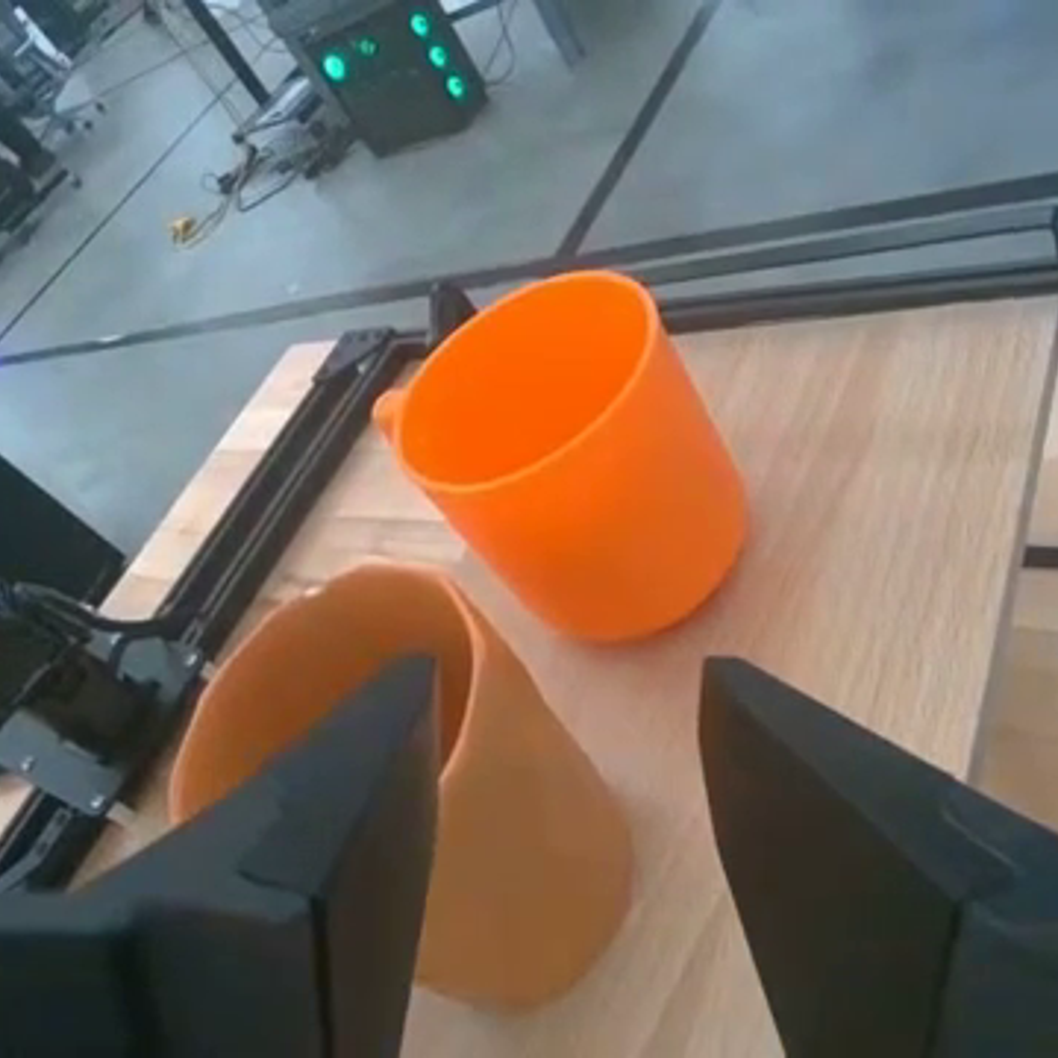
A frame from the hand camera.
### Seen from the camera, which is farther off, the orange mug at x=568, y=483 or the brown mug at x=533, y=847?
orange mug

### Okay, and how long is the orange mug at x=568, y=483 (centimetres)?
11.8

### Tell me how wide the orange mug at x=568, y=483 is. (in centimetres)
8.2

